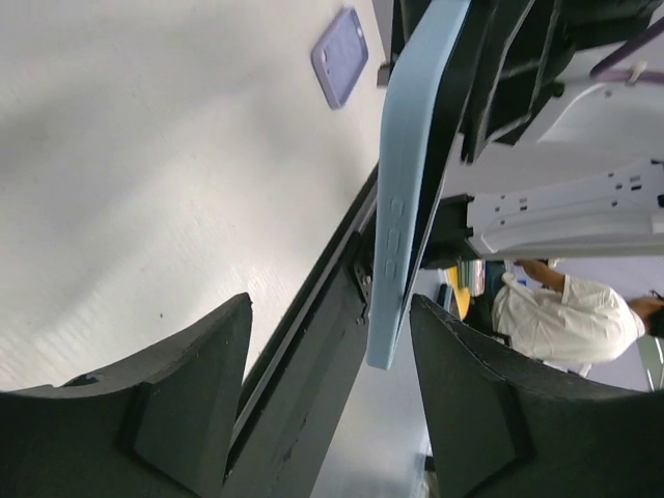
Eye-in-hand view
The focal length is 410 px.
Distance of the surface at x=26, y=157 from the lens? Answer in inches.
7.8 in
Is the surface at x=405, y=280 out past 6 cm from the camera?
yes
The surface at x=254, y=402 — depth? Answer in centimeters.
34.9 cm
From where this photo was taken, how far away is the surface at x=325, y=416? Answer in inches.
17.5 in
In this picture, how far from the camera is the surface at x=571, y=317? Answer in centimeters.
187.4 cm
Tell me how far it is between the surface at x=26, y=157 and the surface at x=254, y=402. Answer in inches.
9.7 in
